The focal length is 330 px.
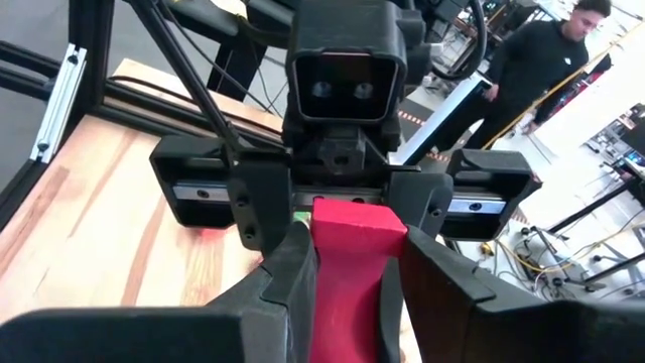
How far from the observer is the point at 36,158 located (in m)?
0.397

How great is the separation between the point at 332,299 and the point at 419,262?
3.3 cm

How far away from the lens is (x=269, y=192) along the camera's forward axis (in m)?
0.146

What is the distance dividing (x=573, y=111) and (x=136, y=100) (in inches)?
196.00

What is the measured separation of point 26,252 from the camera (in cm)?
33.1

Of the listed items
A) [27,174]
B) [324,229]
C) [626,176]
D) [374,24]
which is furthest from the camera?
[626,176]

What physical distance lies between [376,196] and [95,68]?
45.8 cm

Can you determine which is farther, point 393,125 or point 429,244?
point 393,125

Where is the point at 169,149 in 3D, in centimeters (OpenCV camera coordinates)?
(-7.5, -1.6, 15.3)

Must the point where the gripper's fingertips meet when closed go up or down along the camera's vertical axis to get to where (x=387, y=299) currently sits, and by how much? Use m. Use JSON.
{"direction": "down", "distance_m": 0.021}

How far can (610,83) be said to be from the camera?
3.785 meters

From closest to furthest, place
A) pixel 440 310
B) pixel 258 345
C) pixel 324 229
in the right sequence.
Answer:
pixel 258 345, pixel 440 310, pixel 324 229

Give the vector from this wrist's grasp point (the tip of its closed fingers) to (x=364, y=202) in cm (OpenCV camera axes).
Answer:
(0.8, -0.9, 5.8)

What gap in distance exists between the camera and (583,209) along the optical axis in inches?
113.30

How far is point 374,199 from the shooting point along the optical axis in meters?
0.166

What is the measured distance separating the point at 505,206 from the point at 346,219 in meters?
0.114

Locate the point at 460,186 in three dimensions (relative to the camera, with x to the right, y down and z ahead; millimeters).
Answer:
(69, 1, 168)

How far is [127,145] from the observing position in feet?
1.573

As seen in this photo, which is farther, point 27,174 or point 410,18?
point 27,174

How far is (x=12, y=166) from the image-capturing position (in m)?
0.389

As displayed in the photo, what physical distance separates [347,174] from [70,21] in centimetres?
43.9

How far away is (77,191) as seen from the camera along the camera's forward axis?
1.305 feet

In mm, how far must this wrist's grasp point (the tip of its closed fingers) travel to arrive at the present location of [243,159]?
70

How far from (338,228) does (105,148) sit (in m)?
0.485

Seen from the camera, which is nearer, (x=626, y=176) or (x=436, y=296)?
(x=436, y=296)

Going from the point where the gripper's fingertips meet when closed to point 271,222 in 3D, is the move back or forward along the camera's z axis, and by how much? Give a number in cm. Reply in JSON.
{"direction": "forward", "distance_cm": 4.0}

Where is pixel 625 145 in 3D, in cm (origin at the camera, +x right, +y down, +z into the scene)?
(253.6, -32.5, 273.5)
